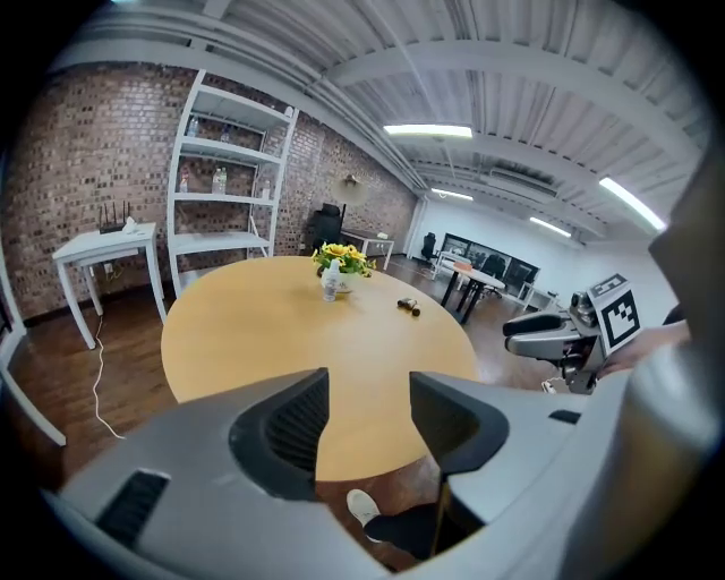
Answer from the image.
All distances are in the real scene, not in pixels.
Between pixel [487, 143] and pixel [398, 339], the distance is three hundred thirty-one centimetres.
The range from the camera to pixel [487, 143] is one hundred eighty-nine centimetres.
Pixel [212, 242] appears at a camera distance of one hundred twenty-one centimetres.
